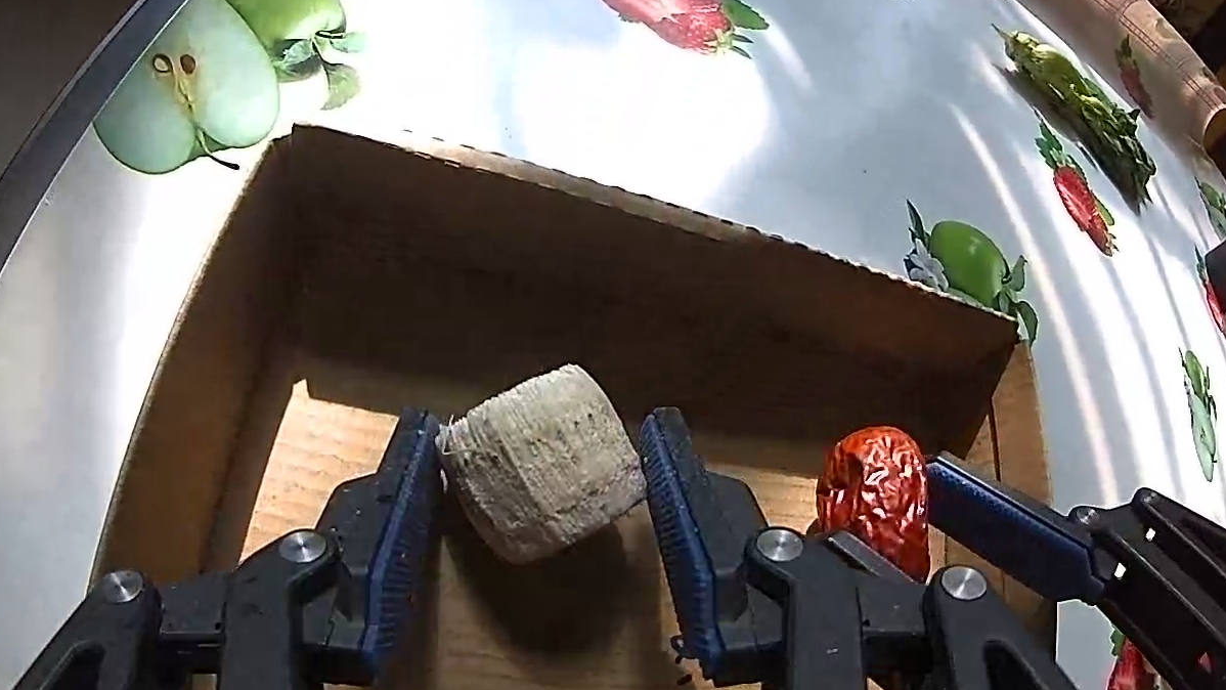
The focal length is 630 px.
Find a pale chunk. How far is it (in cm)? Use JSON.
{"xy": [538, 477], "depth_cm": 10.4}
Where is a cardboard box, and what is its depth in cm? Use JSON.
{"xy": [545, 206], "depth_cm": 13.0}
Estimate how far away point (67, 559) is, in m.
0.090
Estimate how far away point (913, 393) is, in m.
0.165
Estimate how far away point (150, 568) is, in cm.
8.7
